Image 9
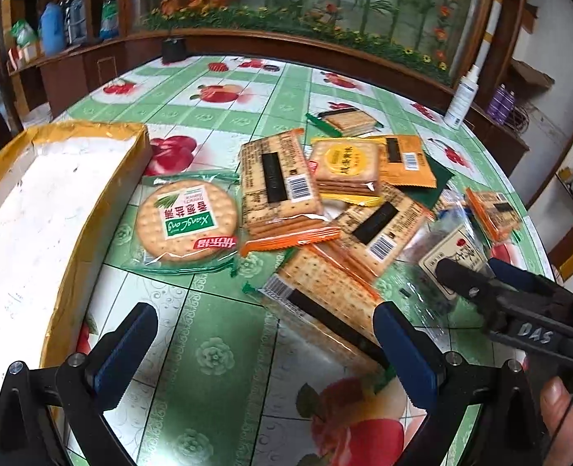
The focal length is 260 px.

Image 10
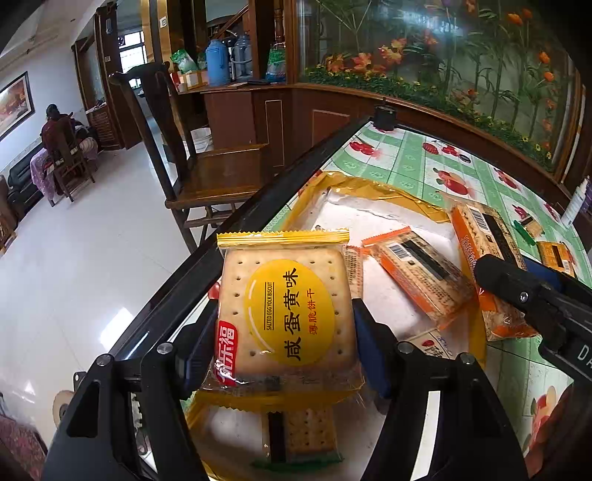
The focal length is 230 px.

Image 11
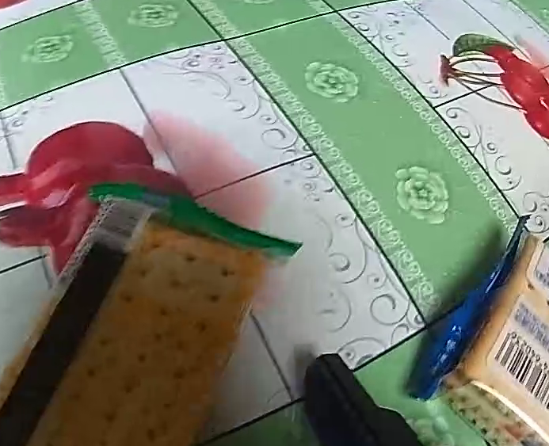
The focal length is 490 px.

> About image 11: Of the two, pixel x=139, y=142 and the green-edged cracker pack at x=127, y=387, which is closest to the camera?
The green-edged cracker pack at x=127, y=387.
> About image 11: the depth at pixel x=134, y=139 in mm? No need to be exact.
158 mm.
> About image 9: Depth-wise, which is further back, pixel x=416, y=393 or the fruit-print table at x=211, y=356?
The fruit-print table at x=211, y=356.
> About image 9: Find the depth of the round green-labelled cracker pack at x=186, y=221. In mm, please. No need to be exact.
165 mm.
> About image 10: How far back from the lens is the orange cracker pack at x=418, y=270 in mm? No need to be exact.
172 mm.
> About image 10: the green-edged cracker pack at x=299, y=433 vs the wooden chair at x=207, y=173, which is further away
The wooden chair.
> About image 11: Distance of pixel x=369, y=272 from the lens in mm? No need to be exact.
144 mm.
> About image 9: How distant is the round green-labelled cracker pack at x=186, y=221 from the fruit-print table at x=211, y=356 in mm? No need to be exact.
90 mm.
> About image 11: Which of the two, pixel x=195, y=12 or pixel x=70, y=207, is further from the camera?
Pixel x=195, y=12.
